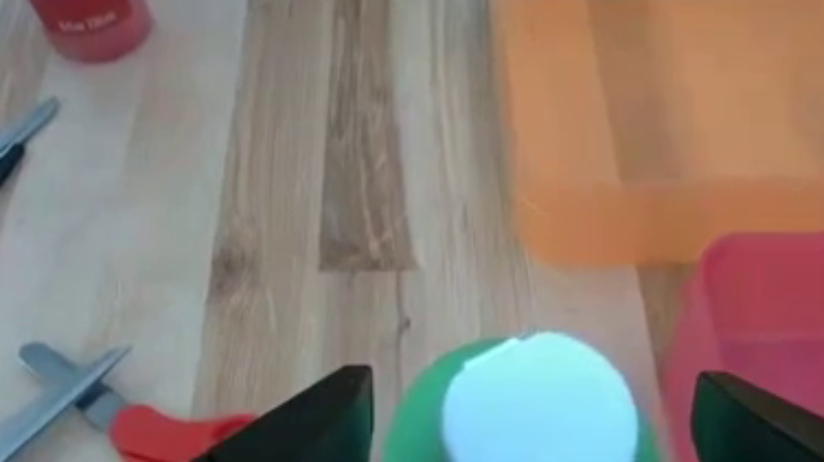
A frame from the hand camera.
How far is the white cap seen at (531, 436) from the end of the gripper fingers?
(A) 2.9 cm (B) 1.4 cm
B
